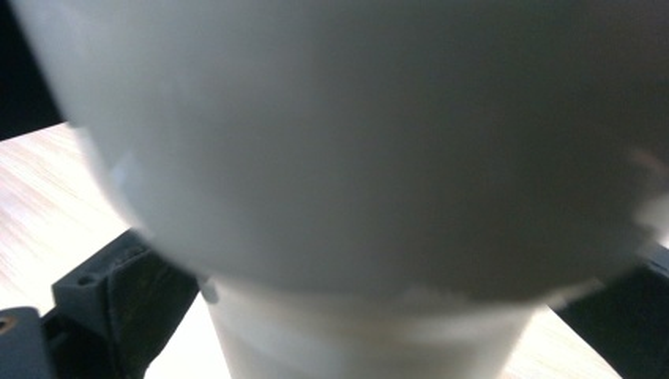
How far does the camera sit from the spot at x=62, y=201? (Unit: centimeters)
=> 28.7 cm
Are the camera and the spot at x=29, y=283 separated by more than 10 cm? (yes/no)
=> Yes
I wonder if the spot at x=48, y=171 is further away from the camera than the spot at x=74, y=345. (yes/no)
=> Yes
